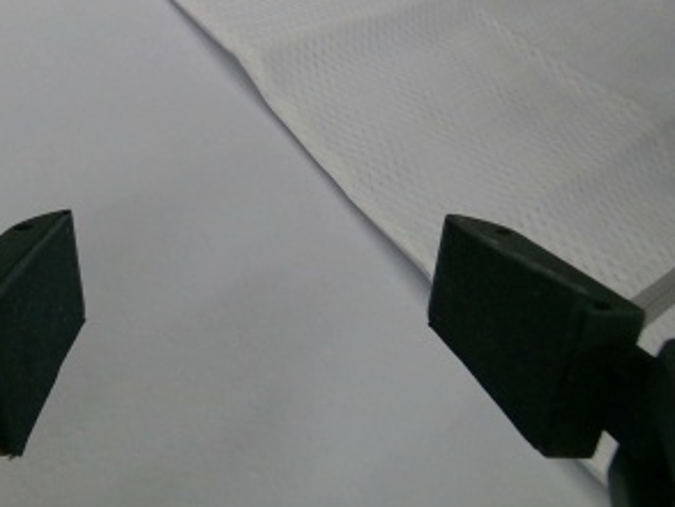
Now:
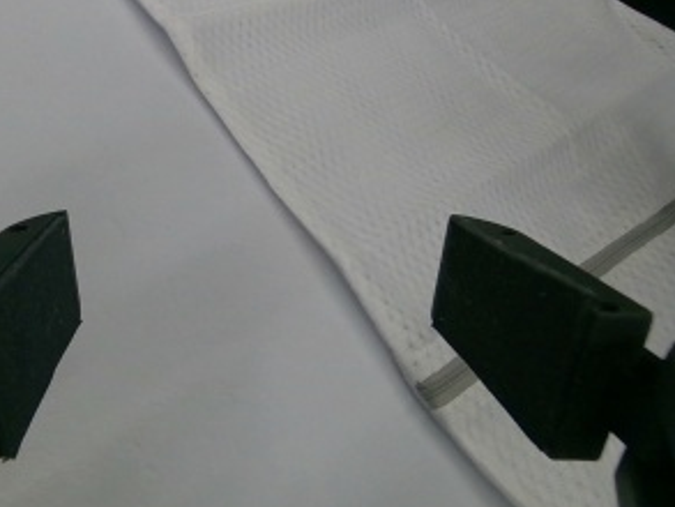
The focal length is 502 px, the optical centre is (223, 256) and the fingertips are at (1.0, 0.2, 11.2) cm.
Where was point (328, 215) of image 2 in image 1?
[407, 222]
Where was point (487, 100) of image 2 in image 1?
[561, 101]
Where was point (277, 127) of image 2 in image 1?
[349, 141]
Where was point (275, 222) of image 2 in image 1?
[354, 232]
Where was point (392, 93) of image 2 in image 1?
[461, 100]
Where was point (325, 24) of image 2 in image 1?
[388, 39]
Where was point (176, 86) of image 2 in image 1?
[248, 107]
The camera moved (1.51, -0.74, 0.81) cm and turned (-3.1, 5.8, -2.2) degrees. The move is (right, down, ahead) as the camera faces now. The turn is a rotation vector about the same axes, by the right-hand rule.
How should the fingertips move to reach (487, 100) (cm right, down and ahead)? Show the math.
Same point in image 1: (561, 101)
Lens distortion: small, but the point shifts too little to triangulate reliably
Estimated depth ~ 30.9 cm
Right of the camera ~ 16.4 cm
Down from the camera ~ -9.7 cm
From the fingertips = (right, down, depth) - fingertips = (16.4, -9.7, 30.9) - (1.0, 0.2, 11.2) = (15.4, -9.9, 19.7) cm
Between the fingers? no
